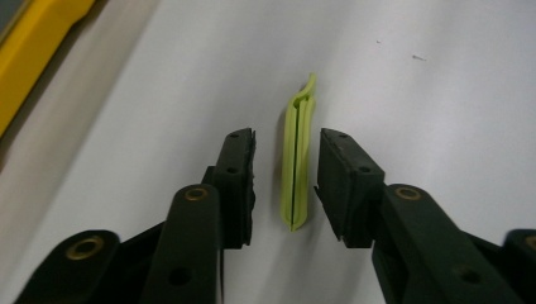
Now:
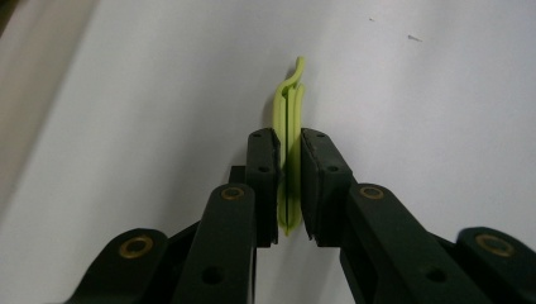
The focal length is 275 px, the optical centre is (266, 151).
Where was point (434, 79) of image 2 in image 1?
[438, 93]
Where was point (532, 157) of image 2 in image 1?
out of view
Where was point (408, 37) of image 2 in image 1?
[413, 57]
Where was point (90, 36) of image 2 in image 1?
[133, 57]
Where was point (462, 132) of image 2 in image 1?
[467, 143]
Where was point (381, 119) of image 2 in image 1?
[387, 130]
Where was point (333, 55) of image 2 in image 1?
[342, 72]
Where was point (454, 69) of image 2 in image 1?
[458, 84]
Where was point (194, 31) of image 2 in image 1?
[220, 52]
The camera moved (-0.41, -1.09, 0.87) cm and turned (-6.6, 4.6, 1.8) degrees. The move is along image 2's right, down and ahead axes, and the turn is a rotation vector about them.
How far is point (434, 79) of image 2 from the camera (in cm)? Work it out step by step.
In image 1: (438, 93)
Lens distortion: small
With the camera's turn undone = (438, 93) rotated by (6.6, -4.6, -1.8) degrees = (411, 57)
Parallax in x = 411 - 434 = -23 px
Pixels from centre = 411 - 266 = 145 px
Depth = (focal length * move right - pixels from centre * move ahead) / parallax = (275 * (-0.41) - 145 * 0.87) / (-23) = (-112.75 - 126.15) / (-23) = -238.9 / (-23) = 10.4 cm
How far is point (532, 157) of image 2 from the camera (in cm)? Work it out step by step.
In image 1: out of view, so can't triangulate
Depth by eye: about 10.4 cm
